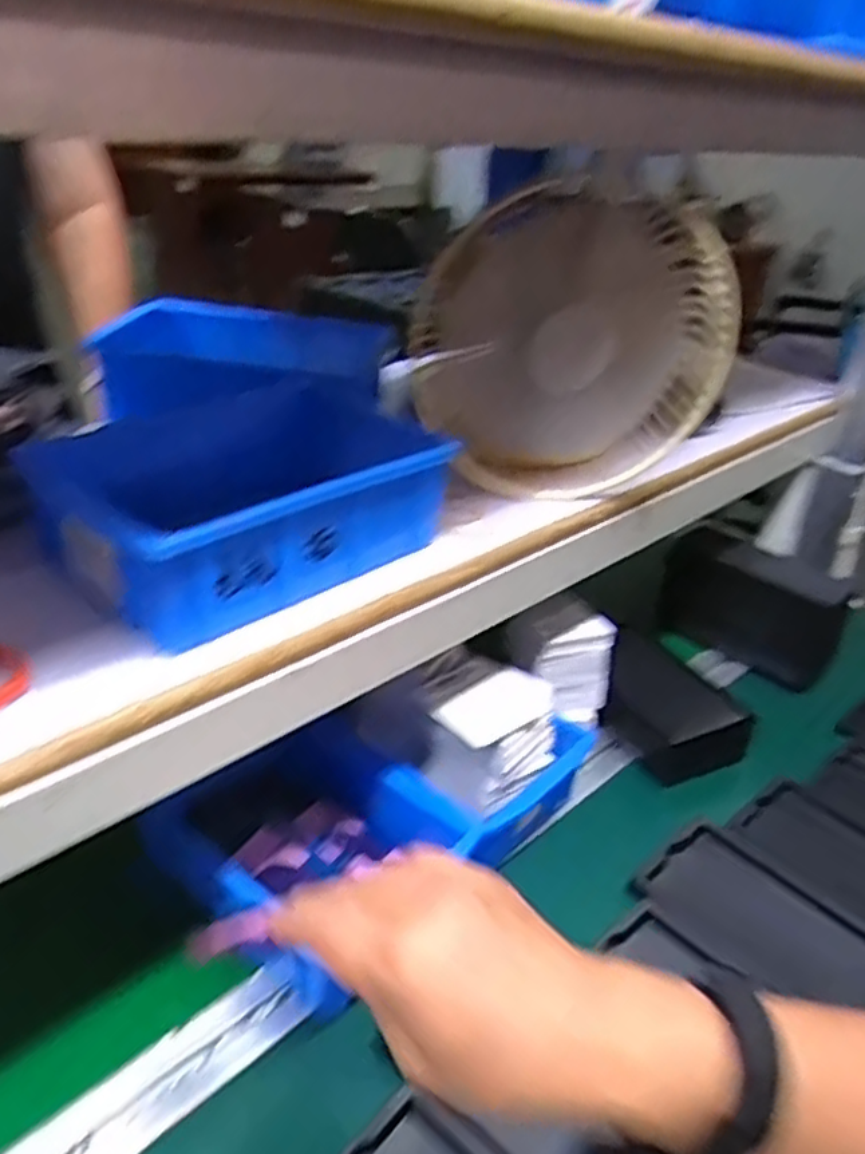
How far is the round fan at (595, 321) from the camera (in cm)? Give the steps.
Opposite edges: (408, 339), (740, 339)
Actual size ≈ 21.5 cm
Size in pixels = 740 - 408 = 332 px
Focal length ≈ 860 px
Depth = focal length * actual size / size in pixels = 860 * 21.5 / 332 = 55.7 cm
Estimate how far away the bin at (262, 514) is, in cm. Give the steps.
Opposite edges: (47, 545), (453, 441)
Actual size ≈ 22.8 cm
Size in pixels = sqrt((453 - 47)^2 + (545 - 441)^2) = 419 px
Depth = focal length * actual size / size in pixels = 860 * 22.8 / 419 = 46.8 cm
